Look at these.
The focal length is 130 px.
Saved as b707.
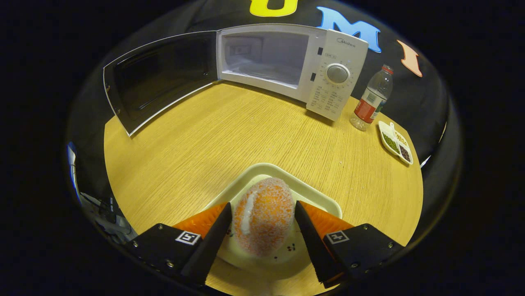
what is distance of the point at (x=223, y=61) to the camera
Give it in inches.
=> 11.9 inches
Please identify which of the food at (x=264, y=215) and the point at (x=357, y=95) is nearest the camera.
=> the food at (x=264, y=215)
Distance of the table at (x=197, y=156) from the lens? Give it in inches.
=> 7.4 inches
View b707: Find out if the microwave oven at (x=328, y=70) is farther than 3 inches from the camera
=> yes
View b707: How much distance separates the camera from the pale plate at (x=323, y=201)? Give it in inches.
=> 5.8 inches
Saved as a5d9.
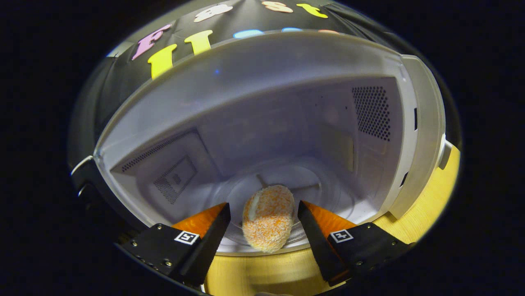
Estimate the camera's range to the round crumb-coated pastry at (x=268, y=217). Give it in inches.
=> 4.6 inches
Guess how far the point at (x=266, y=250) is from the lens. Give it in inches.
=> 3.9 inches
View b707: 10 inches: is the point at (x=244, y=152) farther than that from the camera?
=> no
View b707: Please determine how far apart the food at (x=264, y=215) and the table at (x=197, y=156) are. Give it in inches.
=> 5.8 inches
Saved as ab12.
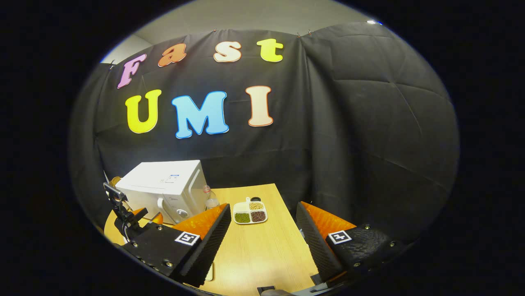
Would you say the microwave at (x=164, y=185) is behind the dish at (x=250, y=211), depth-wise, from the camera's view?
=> no
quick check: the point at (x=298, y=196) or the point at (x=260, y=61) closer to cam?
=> the point at (x=260, y=61)
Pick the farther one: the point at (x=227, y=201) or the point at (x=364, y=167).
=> the point at (x=227, y=201)
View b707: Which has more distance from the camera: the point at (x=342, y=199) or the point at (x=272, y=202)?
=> the point at (x=342, y=199)
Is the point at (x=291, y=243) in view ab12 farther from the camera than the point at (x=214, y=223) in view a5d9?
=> yes
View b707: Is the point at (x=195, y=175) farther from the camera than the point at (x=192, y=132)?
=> no
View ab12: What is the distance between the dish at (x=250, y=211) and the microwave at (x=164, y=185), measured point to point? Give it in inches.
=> 15.5 inches
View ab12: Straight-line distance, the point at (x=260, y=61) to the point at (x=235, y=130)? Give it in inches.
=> 22.4 inches
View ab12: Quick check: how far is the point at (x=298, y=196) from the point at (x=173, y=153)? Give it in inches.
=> 38.9 inches
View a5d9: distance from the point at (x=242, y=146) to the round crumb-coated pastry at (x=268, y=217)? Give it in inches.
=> 9.5 inches
